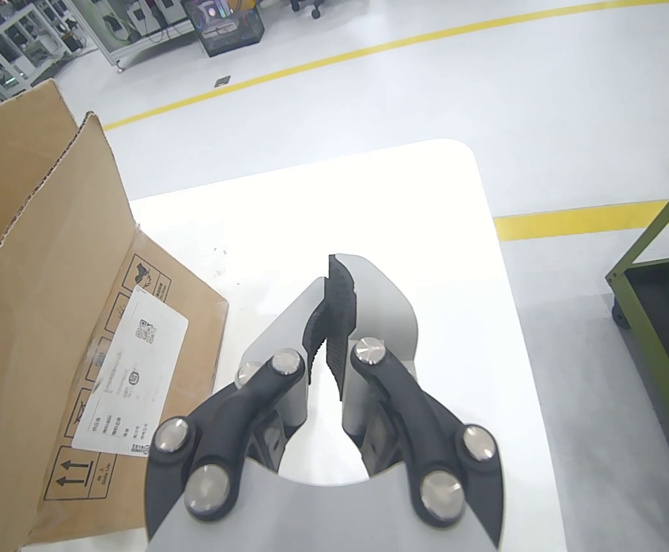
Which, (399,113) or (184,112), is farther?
(184,112)

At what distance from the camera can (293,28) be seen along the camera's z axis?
7.619 feet

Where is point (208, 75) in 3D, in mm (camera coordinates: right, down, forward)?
(-962, -1522, 2302)

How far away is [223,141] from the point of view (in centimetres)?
176.8

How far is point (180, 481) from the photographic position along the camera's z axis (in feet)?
0.20

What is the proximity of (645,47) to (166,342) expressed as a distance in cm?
224.6

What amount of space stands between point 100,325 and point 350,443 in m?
0.23

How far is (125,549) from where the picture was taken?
11.19 inches

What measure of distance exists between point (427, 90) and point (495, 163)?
612 mm

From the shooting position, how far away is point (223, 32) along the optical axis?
2373mm

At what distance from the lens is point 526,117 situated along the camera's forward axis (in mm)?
1259

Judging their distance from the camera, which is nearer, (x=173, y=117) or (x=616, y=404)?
(x=616, y=404)

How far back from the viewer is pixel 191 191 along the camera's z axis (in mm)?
556

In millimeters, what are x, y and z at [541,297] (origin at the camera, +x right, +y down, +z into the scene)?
(600, 64, 887)

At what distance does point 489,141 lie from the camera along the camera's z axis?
1243mm

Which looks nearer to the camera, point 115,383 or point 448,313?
point 115,383

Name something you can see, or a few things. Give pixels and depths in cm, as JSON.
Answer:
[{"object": "white table", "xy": [448, 273], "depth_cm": 34.2}]

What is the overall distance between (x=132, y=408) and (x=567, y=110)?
66.46 inches
